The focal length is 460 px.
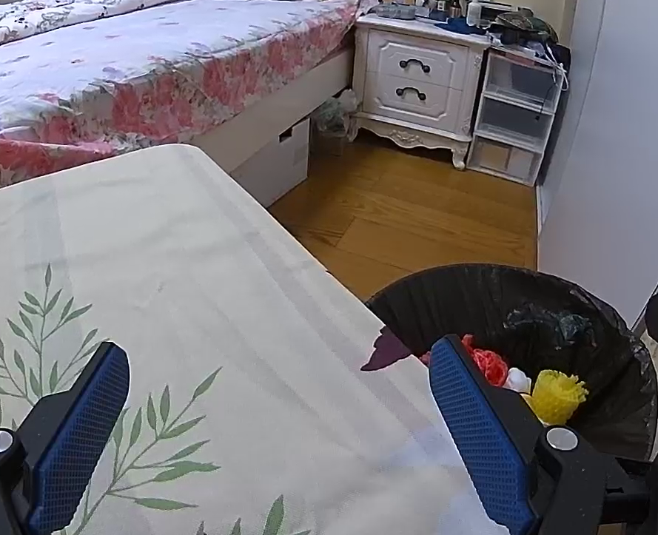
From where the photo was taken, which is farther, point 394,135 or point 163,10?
point 394,135

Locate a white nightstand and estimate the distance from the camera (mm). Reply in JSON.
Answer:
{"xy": [420, 80], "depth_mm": 1682}

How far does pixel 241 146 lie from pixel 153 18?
57.5 cm

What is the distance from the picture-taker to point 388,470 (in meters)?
0.189

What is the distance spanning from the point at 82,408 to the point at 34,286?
22.2 centimetres

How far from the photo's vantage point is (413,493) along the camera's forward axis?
180 mm

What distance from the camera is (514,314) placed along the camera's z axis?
41.4 cm

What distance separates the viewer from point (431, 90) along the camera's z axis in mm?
1692

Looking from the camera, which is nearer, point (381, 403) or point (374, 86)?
point (381, 403)

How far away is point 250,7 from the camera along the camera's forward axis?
1.455 m

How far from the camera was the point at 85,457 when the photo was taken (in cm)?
7.9

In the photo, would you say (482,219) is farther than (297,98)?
Yes

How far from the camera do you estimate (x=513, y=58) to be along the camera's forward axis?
4.983 ft

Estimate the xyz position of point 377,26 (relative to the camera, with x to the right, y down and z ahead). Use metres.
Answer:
(0.209, -0.934, 1.593)

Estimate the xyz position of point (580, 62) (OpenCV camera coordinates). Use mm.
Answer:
(912, -689, 1305)

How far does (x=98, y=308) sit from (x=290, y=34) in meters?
1.199

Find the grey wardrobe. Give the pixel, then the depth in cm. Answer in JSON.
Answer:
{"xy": [642, 65], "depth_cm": 65.8}

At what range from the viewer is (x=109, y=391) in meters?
0.097

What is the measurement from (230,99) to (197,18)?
1.463 ft

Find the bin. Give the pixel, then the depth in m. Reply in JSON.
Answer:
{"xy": [598, 325], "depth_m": 0.373}
